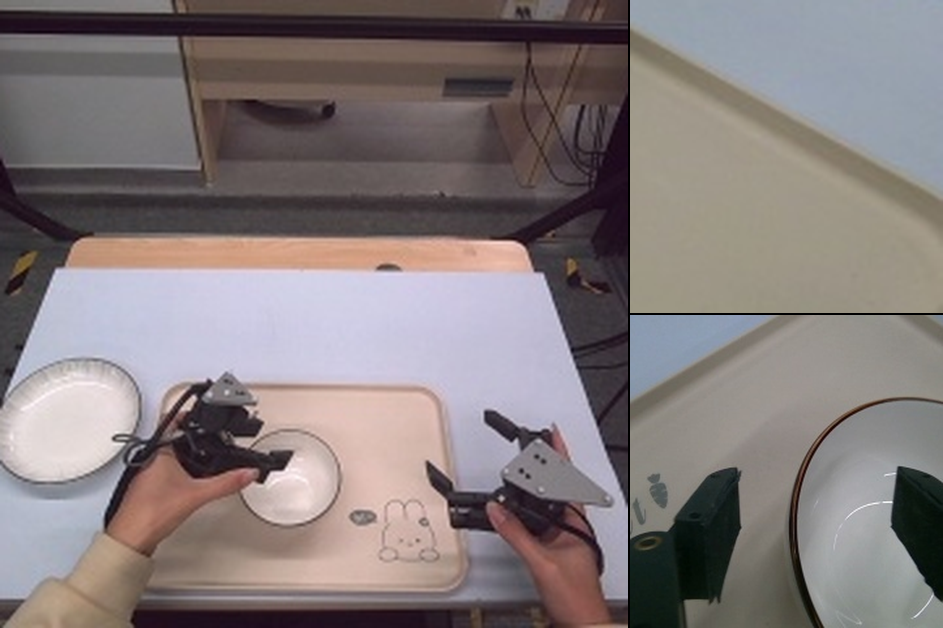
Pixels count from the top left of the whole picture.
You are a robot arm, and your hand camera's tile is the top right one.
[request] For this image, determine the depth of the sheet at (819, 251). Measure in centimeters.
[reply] 22.7 cm.
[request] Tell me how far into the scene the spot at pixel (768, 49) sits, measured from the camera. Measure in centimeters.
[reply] 34.5 cm.
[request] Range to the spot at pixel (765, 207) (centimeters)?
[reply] 24.1 cm.
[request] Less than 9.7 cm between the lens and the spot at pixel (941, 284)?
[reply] No.
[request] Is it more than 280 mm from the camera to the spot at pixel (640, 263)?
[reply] No.
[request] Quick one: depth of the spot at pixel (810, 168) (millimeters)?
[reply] 262 mm.
